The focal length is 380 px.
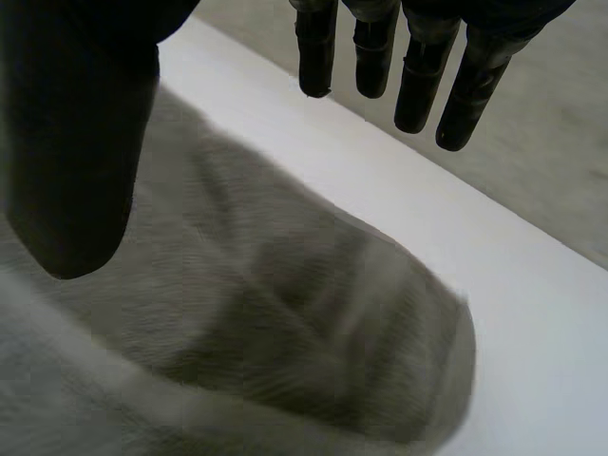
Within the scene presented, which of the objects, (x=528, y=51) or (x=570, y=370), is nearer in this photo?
(x=570, y=370)

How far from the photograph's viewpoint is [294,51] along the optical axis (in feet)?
2.422

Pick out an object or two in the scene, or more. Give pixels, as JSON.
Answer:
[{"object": "towel", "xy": [286, 314]}]

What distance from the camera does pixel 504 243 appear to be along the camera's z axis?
504 mm

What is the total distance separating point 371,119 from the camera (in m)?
0.688

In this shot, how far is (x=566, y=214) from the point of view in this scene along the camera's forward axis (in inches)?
22.07

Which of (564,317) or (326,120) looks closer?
(564,317)

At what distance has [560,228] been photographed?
22.47 inches

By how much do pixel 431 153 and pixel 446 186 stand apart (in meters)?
0.090

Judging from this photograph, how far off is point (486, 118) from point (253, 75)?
399 millimetres

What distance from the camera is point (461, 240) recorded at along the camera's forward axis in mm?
476

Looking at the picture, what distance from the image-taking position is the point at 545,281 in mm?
465

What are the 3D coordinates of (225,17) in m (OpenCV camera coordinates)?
(-0.163, -0.450, 0.806)

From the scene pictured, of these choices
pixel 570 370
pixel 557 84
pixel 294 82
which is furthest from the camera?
pixel 294 82

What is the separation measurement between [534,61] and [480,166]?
0.165m

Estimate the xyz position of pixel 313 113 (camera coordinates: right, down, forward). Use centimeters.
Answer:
(2.2, -18.5, 62.2)

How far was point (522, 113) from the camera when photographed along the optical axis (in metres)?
0.556

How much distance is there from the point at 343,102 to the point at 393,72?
10.9 cm
